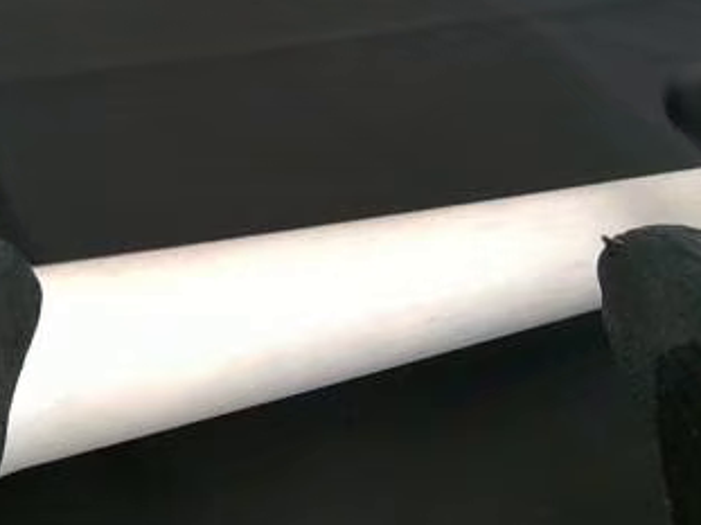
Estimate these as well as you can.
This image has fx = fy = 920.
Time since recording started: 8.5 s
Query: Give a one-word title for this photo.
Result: Grasp
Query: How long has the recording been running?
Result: 8.5 seconds
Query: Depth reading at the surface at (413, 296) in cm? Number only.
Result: 24.3
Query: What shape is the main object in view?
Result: It is long and straight, like a tube or rod.
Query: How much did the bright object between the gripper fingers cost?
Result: Can't tell from the photo.
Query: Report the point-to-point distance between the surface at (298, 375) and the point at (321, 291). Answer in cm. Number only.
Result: 2.1
